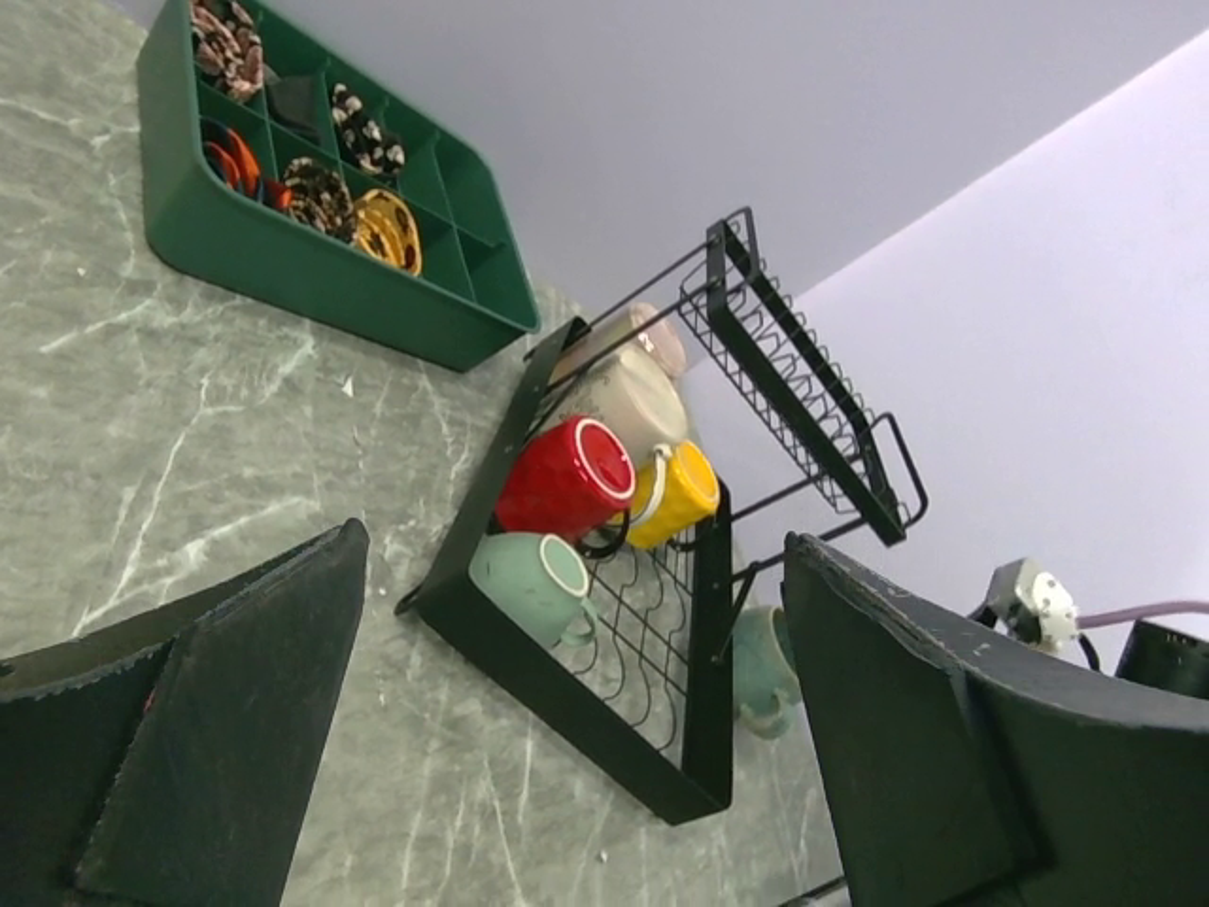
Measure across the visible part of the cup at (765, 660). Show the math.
Real size ≈ 12.6 cm
Edges: (763, 607), (768, 737)
Apparent size = sqrt((768 - 763)^2 + (737 - 607)^2) = 130 px
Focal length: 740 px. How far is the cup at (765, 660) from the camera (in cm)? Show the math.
Depth = focal length * real size / apparent size = 740 * 12.6 / 130 = 71.7 cm
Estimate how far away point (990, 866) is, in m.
0.071
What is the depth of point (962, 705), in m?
0.075
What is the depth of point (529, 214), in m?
0.840
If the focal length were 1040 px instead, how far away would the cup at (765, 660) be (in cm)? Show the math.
Depth = focal length * real size / apparent size = 1040 * 12.6 / 130 = 100.8 cm
